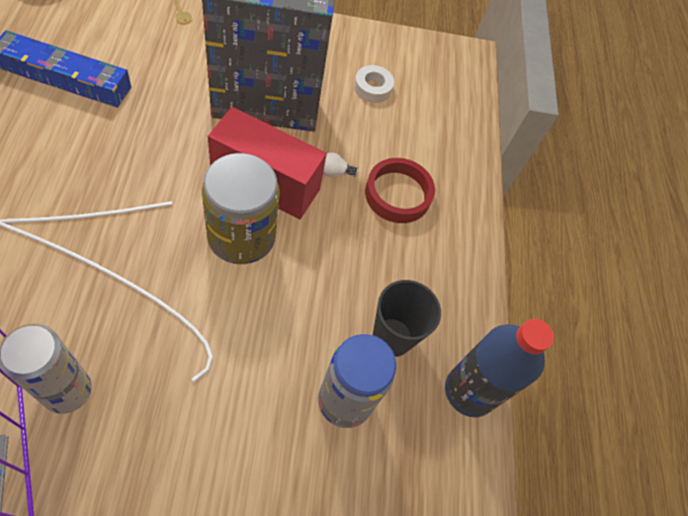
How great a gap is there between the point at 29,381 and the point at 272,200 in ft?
0.98

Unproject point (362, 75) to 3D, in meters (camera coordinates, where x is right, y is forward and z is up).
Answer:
(0.028, 0.907, 0.279)

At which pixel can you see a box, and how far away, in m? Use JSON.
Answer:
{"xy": [266, 43], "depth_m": 0.727}

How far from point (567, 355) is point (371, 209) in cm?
122.3

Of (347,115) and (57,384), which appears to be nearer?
(57,384)

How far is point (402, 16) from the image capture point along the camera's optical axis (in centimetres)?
242.2

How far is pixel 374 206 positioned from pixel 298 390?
0.27m

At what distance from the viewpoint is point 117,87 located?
2.666ft

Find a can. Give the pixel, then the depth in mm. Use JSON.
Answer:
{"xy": [44, 368], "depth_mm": 523}

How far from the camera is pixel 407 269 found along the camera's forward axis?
0.78 meters

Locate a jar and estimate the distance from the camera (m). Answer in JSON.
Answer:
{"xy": [356, 380], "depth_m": 0.552}

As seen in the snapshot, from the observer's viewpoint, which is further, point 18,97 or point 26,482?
point 18,97

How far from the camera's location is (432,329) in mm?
644

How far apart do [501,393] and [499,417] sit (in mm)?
106

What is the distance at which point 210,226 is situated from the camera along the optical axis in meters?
0.69

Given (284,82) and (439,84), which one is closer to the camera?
(284,82)

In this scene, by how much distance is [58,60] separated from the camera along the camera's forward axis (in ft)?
2.67

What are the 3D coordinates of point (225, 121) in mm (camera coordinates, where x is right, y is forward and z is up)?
(-150, 747, 174)

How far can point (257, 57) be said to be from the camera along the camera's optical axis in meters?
0.75

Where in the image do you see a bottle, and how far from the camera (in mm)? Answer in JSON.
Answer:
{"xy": [498, 368], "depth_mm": 579}

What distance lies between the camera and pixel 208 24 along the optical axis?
70.5 centimetres
